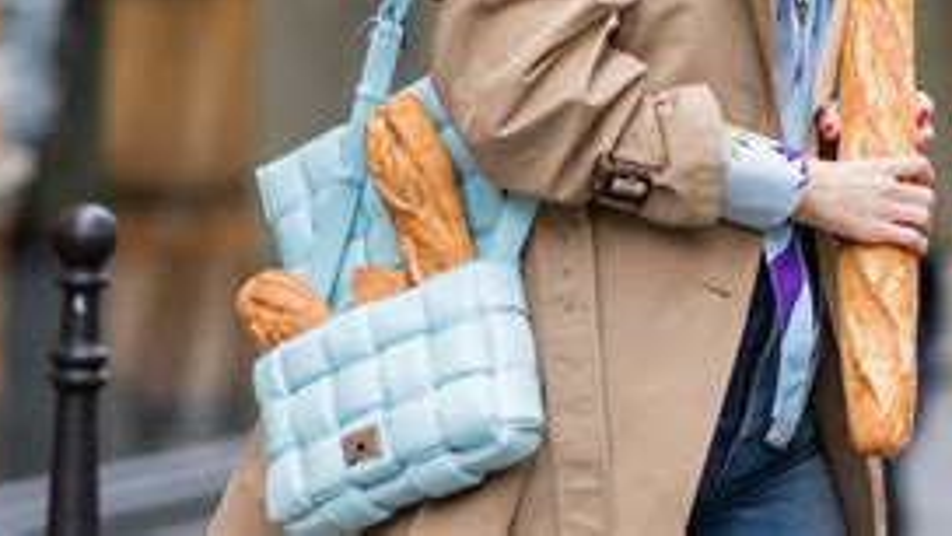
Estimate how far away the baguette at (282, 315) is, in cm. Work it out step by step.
Edge pixels: (249, 338), (322, 299)
Real span ≈ 8.0 cm
Apparent span = √((322 - 249)² + (338 - 299)²) = 83 px
Focal length ≈ 5200 px
Depth = focal length · real span / apparent span = 5200 · 8.0 / 83 = 501.2 cm
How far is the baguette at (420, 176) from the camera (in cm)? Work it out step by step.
Edge pixels: (388, 101), (445, 271)
Real span ≈ 17.1 cm
Apparent span = √((445 - 388)² + (271 - 101)²) = 179 px
Depth = focal length · real span / apparent span = 5200 · 17.1 / 179 = 496.8 cm
